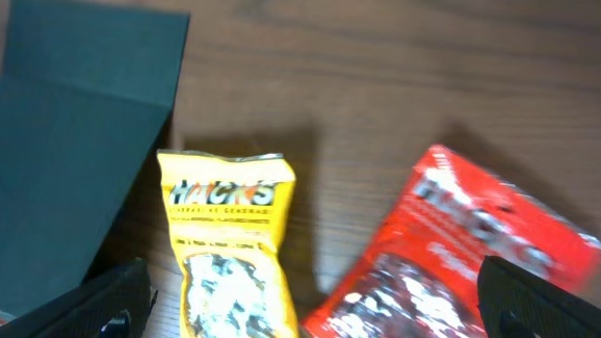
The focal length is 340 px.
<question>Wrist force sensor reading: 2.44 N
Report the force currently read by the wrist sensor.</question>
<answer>2.44 N</answer>
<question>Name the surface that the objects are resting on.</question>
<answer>They are resting on a dark brown wooden surface.</answer>
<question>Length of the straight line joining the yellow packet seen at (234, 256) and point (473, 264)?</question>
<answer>15.4 centimetres.</answer>
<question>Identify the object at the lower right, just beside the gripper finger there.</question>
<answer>It is a shiny red packet with white lettering and a clear section.</answer>
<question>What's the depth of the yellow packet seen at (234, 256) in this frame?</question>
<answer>23.7 centimetres.</answer>
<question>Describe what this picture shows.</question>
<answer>A yellow packet and a red packet lie on dark wood beside a dark teal folded item, with black gripper fingertips at the lower corners.</answer>
